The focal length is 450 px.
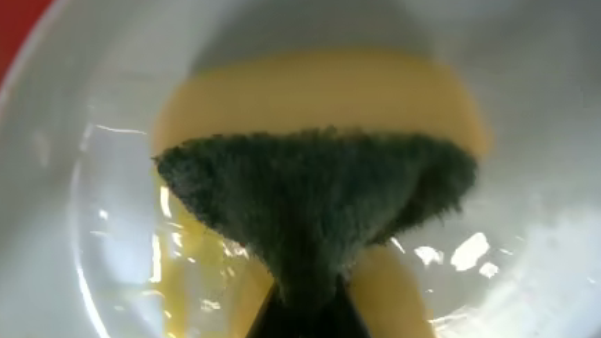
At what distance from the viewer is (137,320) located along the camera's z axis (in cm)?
11.6

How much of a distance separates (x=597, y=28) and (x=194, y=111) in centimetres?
8.8

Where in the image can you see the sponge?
[319,187]

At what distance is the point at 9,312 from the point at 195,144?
5.8 cm

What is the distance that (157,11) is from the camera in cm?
8.3

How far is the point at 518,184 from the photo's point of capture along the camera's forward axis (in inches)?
4.42

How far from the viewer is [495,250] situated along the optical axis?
0.400 ft

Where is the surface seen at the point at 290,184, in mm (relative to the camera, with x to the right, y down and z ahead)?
(-2, 3, 86)

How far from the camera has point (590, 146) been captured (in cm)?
10.7

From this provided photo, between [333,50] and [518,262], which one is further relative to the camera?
[518,262]

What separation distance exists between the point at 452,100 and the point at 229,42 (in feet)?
0.17

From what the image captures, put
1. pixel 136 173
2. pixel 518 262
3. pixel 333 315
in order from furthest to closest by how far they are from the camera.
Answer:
pixel 518 262, pixel 136 173, pixel 333 315

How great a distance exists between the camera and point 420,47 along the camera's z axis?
93 millimetres

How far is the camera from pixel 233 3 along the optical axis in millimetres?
84

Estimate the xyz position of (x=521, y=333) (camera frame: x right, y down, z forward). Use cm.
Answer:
(6.7, 4.9, 13.7)

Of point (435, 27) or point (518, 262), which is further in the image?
point (518, 262)

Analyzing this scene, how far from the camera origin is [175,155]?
0.09 metres

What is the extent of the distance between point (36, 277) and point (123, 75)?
0.167ft
